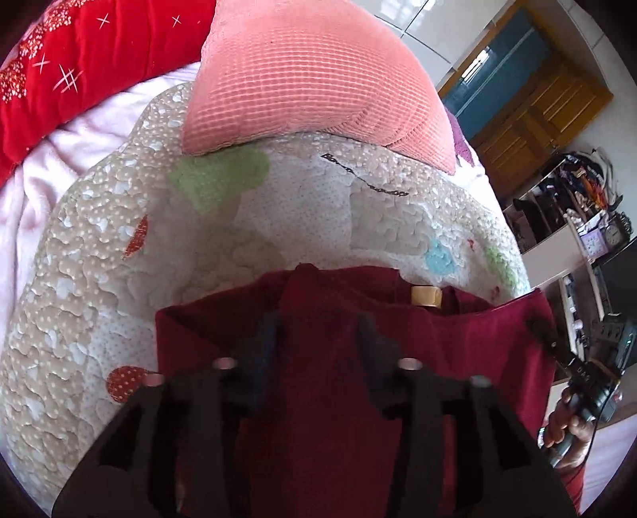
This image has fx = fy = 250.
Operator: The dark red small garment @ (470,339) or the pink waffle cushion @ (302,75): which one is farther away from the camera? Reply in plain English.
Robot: When the dark red small garment @ (470,339) and the pink waffle cushion @ (302,75) are compared by camera distance, the farther is the dark red small garment.
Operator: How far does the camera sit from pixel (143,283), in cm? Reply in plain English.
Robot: In this image, the depth of pixel (143,283) is roughly 13.5cm.
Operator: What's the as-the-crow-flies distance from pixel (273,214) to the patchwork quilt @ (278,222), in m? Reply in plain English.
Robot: A string stretched from pixel (273,214) to the patchwork quilt @ (278,222) would measure 0.008m.
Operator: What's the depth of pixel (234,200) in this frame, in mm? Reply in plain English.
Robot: The range from the camera to pixel (234,200) is 186mm.
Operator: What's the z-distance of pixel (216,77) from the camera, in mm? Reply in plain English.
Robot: Measured from the camera, pixel (216,77) is 151mm away.
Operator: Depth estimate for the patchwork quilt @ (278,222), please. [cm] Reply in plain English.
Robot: Measured from the camera, the patchwork quilt @ (278,222) is 19.4cm away.
